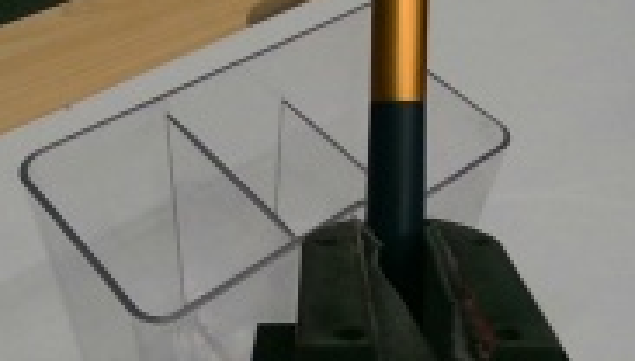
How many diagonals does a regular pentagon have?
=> A regular pentagon has five diagonals.
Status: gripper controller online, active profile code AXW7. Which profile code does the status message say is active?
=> The active profile code is AXW7.
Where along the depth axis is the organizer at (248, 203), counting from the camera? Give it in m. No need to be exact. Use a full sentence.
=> The depth of the organizer at (248, 203) is 0.19 m.
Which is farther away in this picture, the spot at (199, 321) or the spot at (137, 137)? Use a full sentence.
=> Measured from the camera, the farther of the spot at (199, 321) and the spot at (137, 137) is the spot at (137, 137).
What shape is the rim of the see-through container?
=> The rim is a rectangle with rounded corners.
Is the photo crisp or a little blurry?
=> A little blurry
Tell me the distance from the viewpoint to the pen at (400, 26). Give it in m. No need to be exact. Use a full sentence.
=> From the lens, the pen at (400, 26) is about 0.11 m away.
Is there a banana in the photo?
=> No, there isn't
